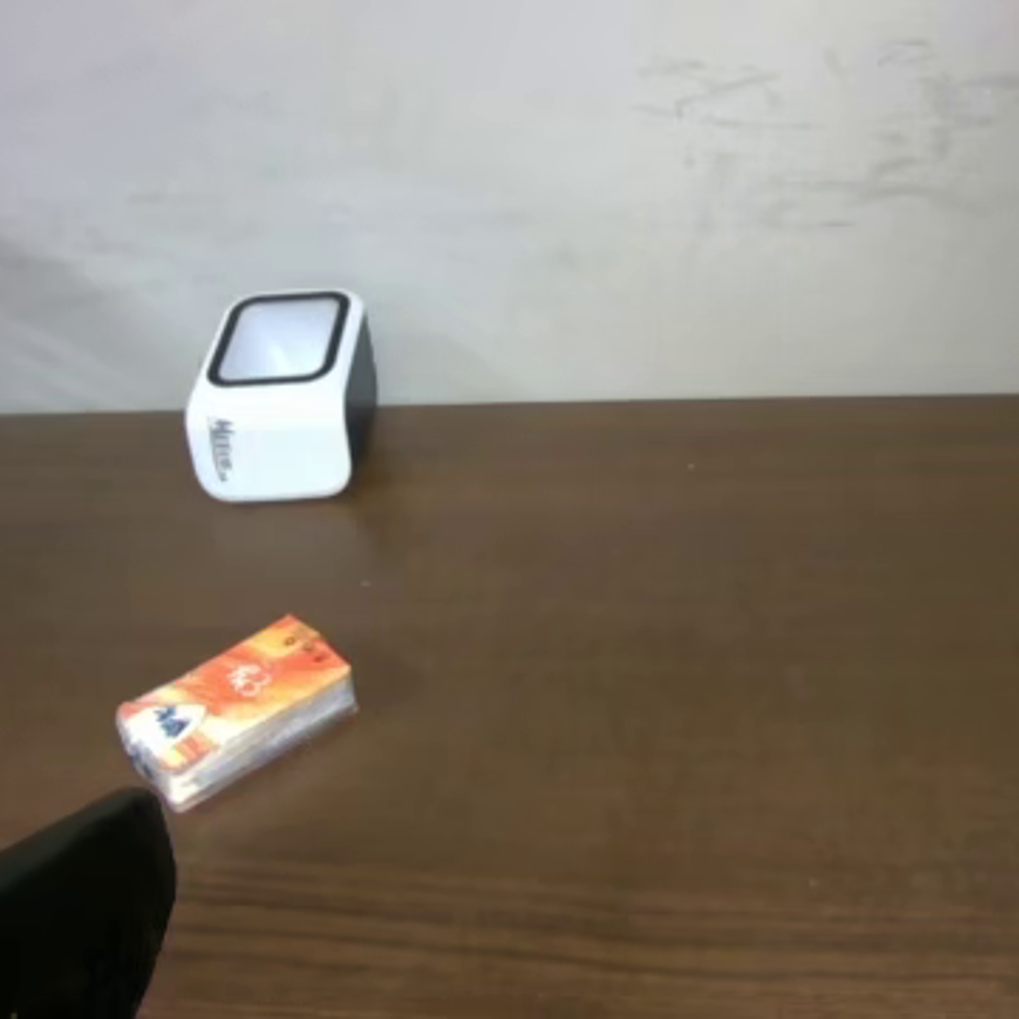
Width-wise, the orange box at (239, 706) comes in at 46 millimeters.
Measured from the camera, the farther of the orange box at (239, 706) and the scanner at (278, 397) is the scanner.
